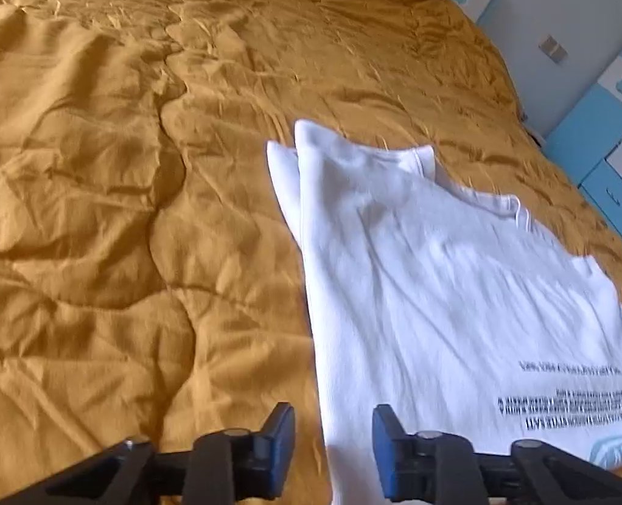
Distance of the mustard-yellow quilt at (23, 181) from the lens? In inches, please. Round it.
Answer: 8
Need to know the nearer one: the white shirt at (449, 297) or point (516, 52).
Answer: white shirt at (449, 297)
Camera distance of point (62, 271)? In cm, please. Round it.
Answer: 18
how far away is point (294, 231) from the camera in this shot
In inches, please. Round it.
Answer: 11
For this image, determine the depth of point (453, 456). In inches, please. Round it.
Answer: 3
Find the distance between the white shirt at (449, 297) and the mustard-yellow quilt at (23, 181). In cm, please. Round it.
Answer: 29
